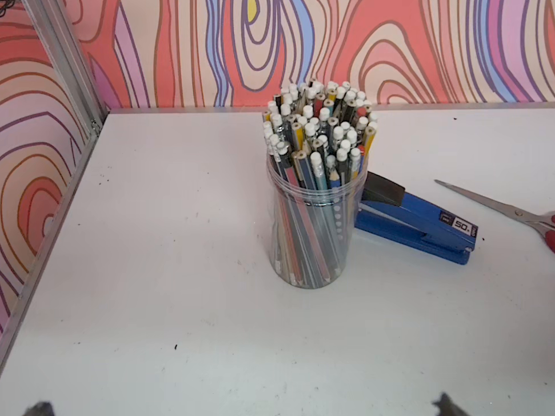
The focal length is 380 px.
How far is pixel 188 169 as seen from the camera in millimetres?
518

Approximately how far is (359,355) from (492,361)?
0.392 feet

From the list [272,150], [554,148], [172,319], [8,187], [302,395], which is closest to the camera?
[272,150]

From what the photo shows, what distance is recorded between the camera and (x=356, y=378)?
0.361 m

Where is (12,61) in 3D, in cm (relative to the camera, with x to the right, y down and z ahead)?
(-31.9, -16.5, 42.9)

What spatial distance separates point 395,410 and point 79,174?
0.482 meters

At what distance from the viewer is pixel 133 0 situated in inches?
19.48

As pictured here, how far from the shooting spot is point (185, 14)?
1.678 feet

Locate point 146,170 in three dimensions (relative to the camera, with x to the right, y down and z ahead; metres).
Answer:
(-0.185, -0.050, 0.519)

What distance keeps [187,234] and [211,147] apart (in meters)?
0.144

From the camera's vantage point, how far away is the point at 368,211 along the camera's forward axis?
1.470 ft

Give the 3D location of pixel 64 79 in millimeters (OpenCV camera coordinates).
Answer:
(-314, -177, 533)

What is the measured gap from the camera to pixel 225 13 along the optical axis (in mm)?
512

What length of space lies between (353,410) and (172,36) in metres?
0.487

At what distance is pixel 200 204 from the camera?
482 mm

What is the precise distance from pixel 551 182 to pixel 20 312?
65.4 centimetres

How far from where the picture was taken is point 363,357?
0.373 meters

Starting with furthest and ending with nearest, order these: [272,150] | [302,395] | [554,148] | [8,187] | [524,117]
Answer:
[524,117], [554,148], [8,187], [302,395], [272,150]

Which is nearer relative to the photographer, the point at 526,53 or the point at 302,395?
the point at 302,395

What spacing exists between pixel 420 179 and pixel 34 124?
50.4 cm

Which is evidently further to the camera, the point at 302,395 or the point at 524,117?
the point at 524,117

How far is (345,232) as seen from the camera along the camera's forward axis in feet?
1.194

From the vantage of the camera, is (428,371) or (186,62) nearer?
(428,371)
